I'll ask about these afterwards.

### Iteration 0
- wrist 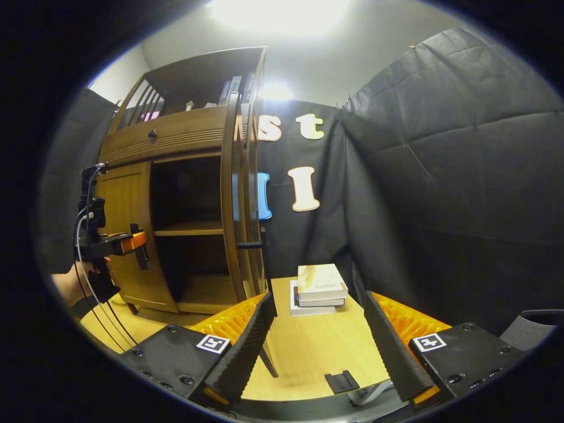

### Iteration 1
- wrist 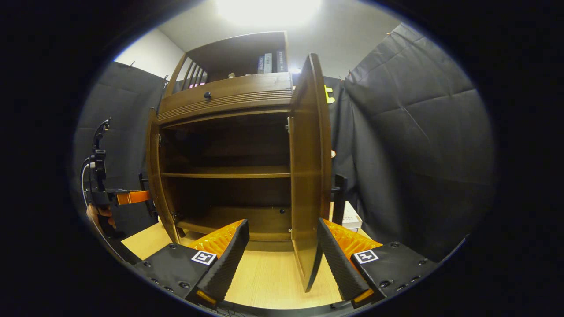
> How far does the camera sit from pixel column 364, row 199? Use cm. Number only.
91.2
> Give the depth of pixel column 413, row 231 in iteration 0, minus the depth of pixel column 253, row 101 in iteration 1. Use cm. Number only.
21.8
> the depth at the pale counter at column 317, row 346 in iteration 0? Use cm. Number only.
41.3
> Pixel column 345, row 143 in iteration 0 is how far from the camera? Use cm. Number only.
119.9
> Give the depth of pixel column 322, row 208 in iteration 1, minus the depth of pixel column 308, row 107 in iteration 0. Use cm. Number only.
-116.4
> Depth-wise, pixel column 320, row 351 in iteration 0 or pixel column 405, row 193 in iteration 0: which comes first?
pixel column 320, row 351 in iteration 0
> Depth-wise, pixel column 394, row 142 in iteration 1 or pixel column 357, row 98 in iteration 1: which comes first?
pixel column 394, row 142 in iteration 1
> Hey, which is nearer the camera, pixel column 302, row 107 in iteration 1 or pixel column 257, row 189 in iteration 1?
pixel column 302, row 107 in iteration 1
